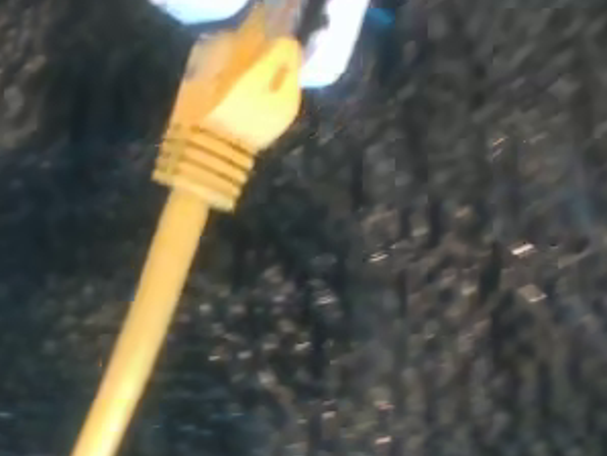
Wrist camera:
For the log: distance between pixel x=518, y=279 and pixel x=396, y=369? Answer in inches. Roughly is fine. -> 2 inches
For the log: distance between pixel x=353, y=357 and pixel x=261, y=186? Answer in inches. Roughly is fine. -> 3 inches
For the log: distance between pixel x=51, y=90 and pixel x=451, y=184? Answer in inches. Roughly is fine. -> 6 inches
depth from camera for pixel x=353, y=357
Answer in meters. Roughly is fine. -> 0.46 meters
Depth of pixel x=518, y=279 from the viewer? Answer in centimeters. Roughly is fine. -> 48 centimeters
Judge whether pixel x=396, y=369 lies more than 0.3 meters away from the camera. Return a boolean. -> True
